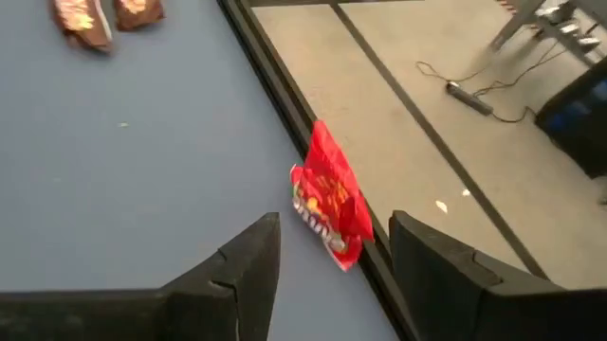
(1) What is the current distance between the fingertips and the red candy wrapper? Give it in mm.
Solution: 71
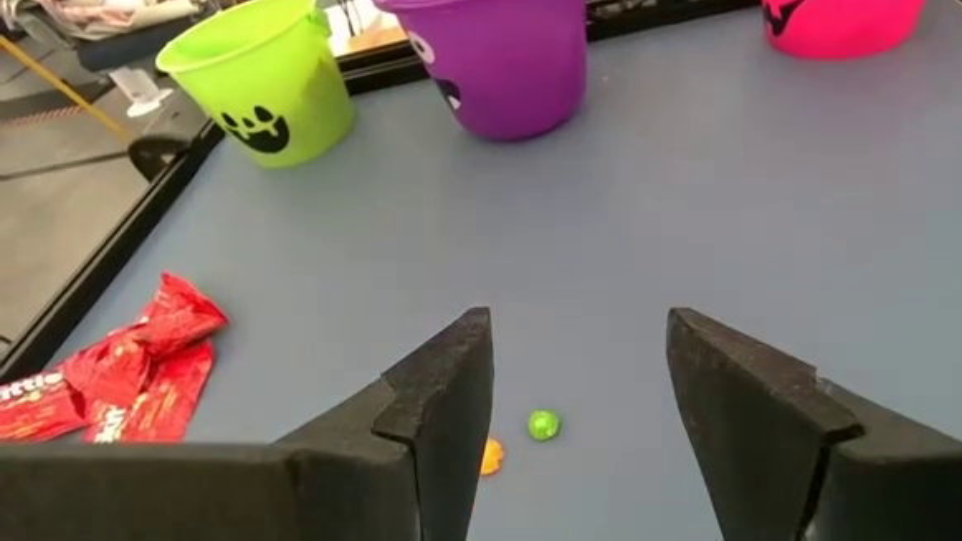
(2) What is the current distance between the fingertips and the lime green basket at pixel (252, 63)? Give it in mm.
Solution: 439
